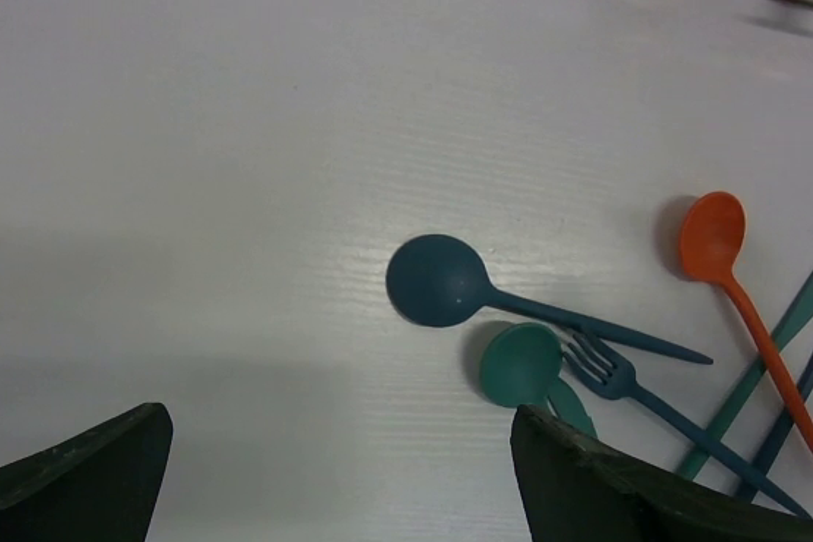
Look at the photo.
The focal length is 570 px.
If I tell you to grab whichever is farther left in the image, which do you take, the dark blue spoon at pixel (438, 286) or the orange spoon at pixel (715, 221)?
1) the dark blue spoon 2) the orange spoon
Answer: 1
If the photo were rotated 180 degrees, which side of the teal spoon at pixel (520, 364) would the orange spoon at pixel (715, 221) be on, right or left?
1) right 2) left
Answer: 2
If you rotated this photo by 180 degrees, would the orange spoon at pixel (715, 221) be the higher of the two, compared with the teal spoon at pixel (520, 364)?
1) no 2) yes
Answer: 1
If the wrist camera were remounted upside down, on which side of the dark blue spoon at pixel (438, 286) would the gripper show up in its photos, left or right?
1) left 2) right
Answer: 2
